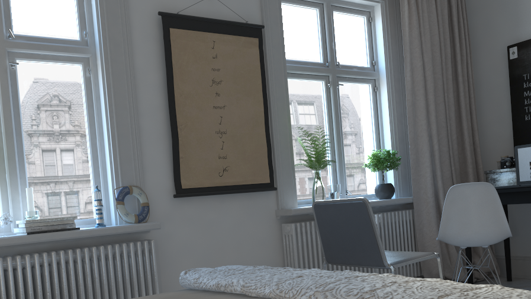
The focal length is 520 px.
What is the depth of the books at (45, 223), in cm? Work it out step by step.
Edge pixels: (16, 224), (74, 221)
Actual size ≈ 30.8 cm
Apparent size = √((74 - 16)² + (224 - 221)²) = 58 px
Depth = focal length × actual size / apparent size = 520 × 30.8 / 58 = 276.1 cm
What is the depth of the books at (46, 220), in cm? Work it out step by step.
Edge pixels: (16, 223), (75, 219)
Actual size ≈ 31.9 cm
Apparent size = √((75 - 16)² + (223 - 219)²) = 59 px
Depth = focal length × actual size / apparent size = 520 × 31.9 / 59 = 281.2 cm
